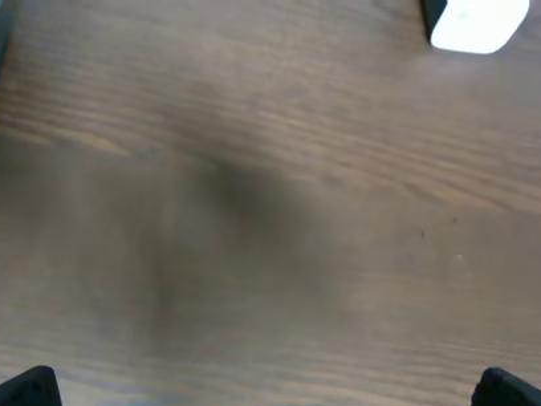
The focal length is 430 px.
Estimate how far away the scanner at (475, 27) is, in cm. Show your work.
Real size ~ 9.3 cm
Edges: (424, 27), (519, 27)
Size in pixels = 519 - 424 = 95 px
Depth = focal length * real size / size in pixels = 430 * 9.3 / 95 = 42.1 cm
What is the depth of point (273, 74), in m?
0.409
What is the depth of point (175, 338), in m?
0.312
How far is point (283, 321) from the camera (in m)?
0.331
